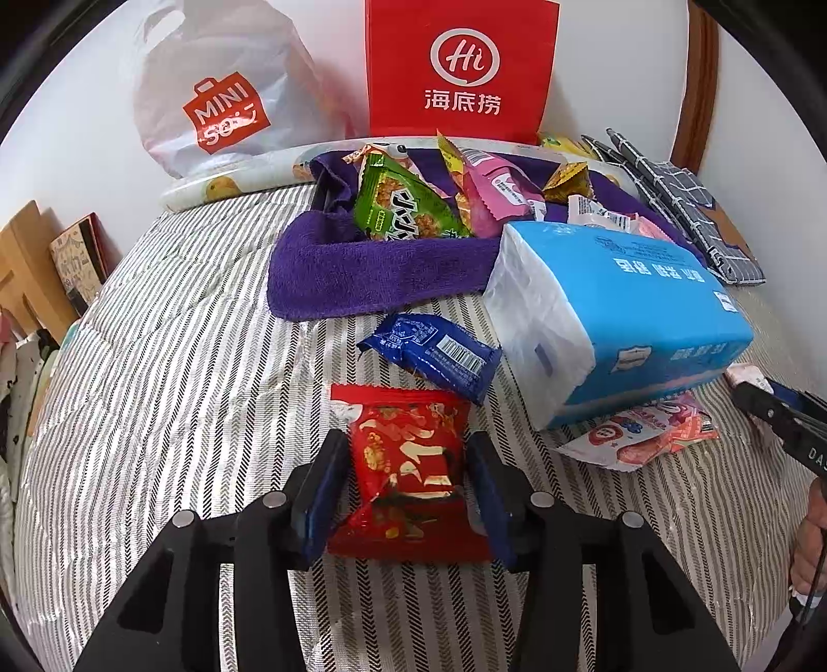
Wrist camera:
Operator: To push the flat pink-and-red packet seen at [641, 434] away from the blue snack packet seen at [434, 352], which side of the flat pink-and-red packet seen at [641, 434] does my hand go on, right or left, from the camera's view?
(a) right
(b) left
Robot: b
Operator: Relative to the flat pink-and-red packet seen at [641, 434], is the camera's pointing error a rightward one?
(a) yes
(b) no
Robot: b
